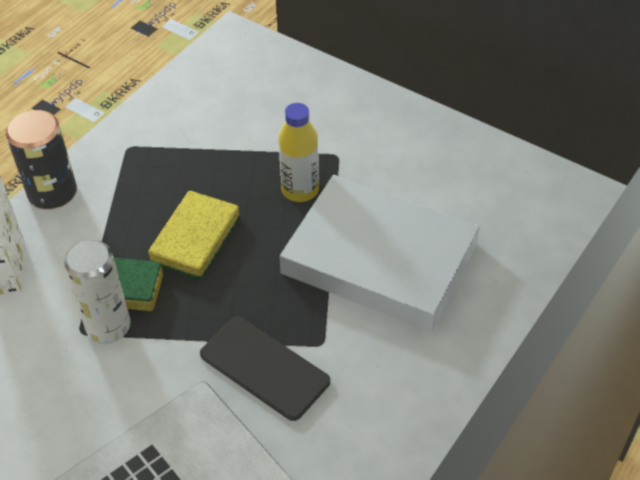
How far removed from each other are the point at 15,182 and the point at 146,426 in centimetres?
155.7

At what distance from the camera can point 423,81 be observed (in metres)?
1.663

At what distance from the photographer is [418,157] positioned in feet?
4.622

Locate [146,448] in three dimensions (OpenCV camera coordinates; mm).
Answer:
(-187, 225, 1121)

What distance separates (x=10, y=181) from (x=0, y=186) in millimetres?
1379

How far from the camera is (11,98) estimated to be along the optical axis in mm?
2743

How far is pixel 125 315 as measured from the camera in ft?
3.970

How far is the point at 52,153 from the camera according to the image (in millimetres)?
1287

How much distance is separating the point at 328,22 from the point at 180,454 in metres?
0.845

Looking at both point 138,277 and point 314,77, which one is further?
point 314,77

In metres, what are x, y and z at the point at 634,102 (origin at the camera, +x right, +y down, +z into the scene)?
(0.437, -0.191, 1.444)

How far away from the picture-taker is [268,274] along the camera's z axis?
1.285 metres

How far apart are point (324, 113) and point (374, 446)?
526 millimetres

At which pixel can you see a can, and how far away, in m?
(41,159), 1.283 m

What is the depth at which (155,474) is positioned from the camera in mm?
1102

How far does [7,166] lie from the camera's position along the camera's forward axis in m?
2.586

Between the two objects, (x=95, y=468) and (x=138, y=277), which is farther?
(x=138, y=277)

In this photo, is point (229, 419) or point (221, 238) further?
point (221, 238)
